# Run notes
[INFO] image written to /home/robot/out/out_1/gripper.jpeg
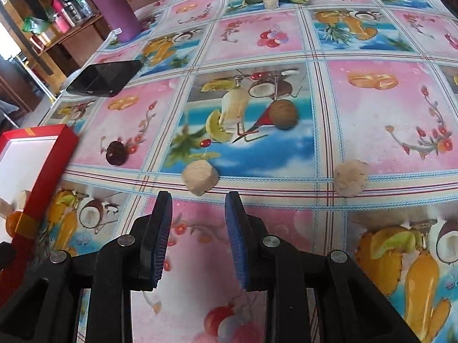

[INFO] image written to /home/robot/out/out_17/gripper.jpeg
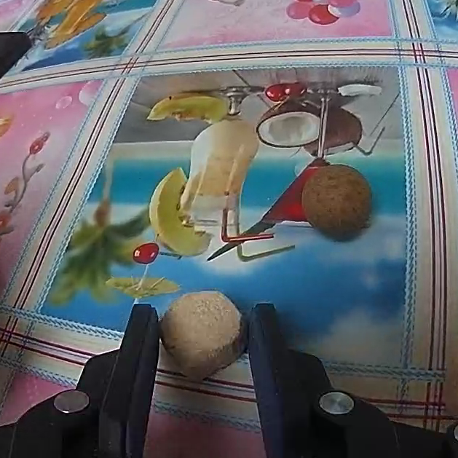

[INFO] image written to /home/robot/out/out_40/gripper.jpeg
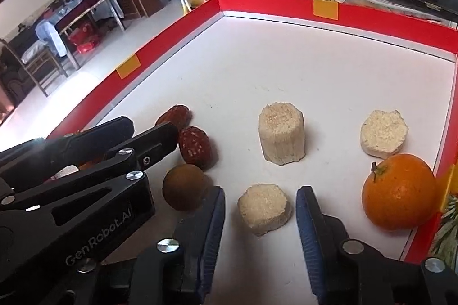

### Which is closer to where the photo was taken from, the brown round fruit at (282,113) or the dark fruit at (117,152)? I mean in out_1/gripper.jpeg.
the brown round fruit

